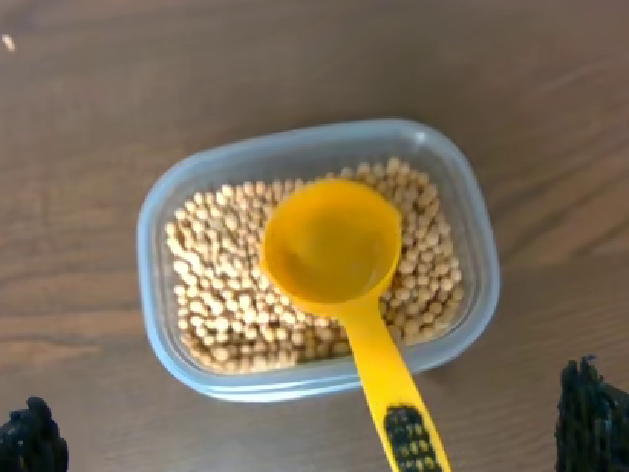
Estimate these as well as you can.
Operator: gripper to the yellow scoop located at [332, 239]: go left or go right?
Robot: Looks like right.
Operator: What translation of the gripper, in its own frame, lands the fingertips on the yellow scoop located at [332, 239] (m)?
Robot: It's 0.020 m to the right, 0.025 m down and 0.160 m forward in the gripper's frame.
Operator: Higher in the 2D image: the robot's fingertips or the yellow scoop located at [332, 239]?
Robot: In the 2D image, the yellow scoop located at [332, 239] appears higher than the robot's fingertips.
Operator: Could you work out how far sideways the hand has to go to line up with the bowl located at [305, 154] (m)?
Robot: 0.005 m to the right or so.
